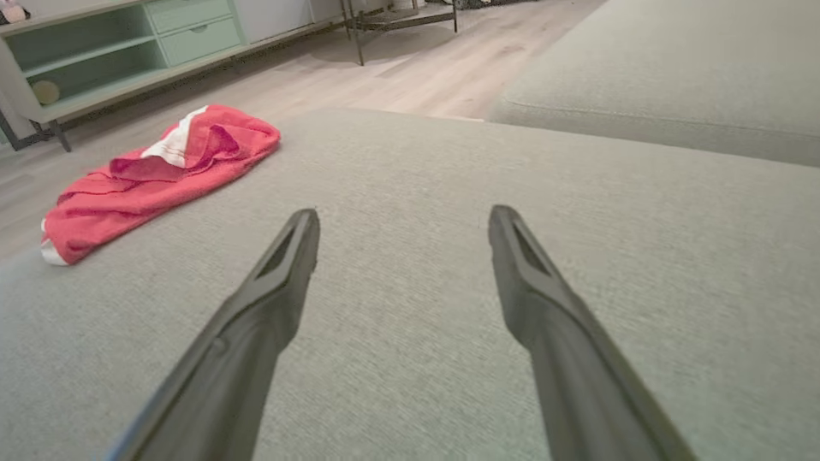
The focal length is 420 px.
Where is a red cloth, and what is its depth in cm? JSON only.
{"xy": [209, 150], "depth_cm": 42.5}
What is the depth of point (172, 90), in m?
2.378
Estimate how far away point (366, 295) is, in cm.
24.2
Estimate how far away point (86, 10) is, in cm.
169.7
